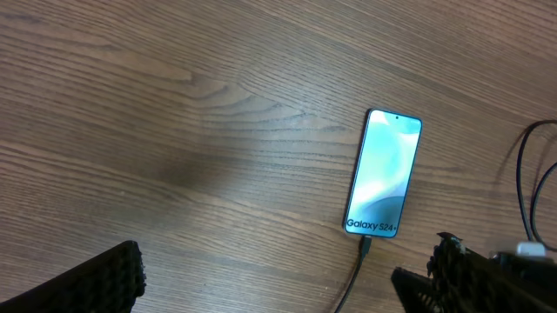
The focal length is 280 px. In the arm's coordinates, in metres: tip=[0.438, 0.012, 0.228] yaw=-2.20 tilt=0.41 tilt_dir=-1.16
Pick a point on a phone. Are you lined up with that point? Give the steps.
Phone: pixel (393, 129)
Where the gripper would land: (233, 165)
Error right in the picture ≈ 0.193 m
Error up in the picture ≈ 0.043 m
Picture right, in the arm's axes = (cos(yaw), sin(yaw)) = (cos(-2.20), sin(-2.20)) = (-0.589, -0.808)
Picture up, in the arm's axes = (-sin(yaw), cos(yaw)) = (0.808, -0.589)
Move = error right × picture right + error up × picture up = 0.193 × (-0.589, -0.808) + 0.043 × (0.808, -0.589) = (-0.079, -0.181) m
Target = tip + move = (0.438, 0.012) + (-0.079, -0.181) = (0.359, -0.169) m
Distance to move = √((-0.079)² + (-0.181)²) = 0.197 m
Lined up (within 0.02 m)? 0.197 ≥ 0.02, so no
